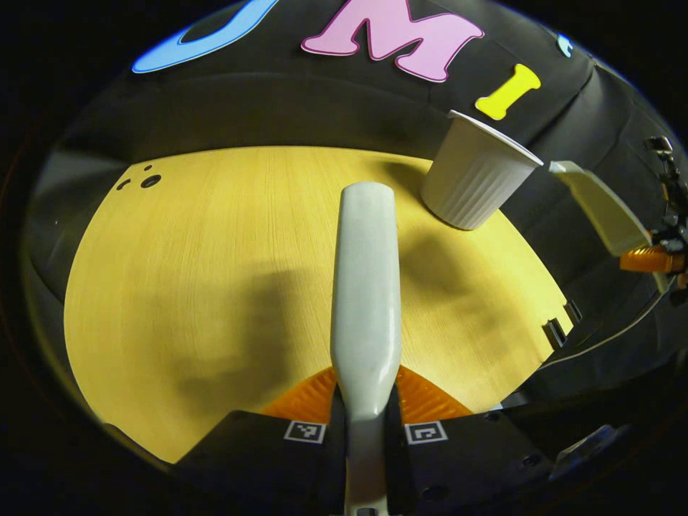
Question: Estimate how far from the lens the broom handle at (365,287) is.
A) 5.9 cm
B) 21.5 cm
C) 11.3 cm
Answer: C

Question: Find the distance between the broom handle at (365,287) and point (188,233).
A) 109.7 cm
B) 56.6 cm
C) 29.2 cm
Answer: C

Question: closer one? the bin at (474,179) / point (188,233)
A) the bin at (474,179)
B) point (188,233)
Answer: B

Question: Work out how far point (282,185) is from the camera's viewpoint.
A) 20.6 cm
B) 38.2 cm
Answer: B

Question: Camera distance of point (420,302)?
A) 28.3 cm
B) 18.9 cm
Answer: A

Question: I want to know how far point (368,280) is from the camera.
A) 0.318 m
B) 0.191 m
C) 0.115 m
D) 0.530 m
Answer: C

